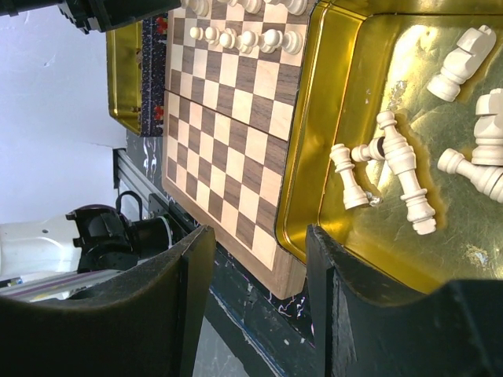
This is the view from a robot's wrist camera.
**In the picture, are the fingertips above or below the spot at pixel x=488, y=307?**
above

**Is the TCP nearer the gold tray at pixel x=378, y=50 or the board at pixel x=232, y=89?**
the gold tray

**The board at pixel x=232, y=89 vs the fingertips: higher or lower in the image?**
higher

